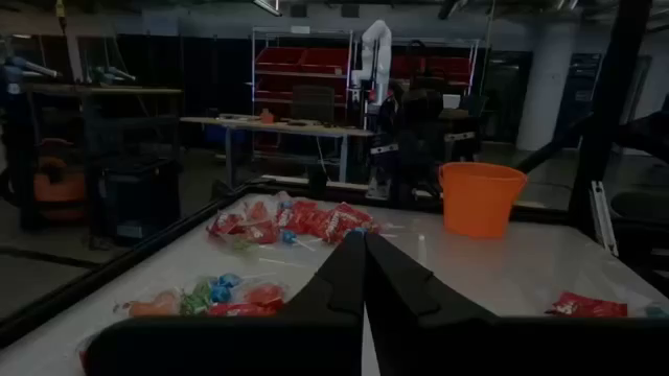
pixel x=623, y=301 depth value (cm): 44.0
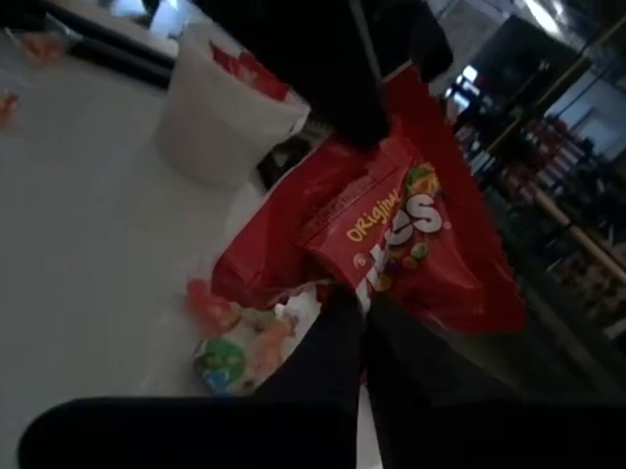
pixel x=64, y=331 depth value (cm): 24.8
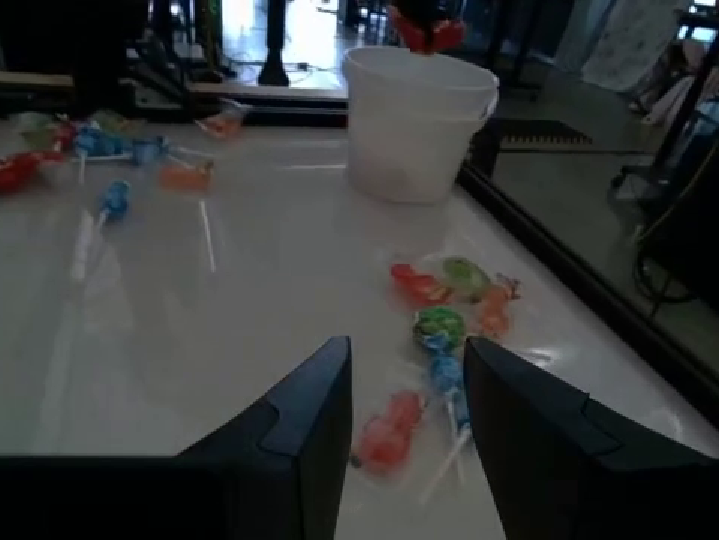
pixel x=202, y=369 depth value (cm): 26.7
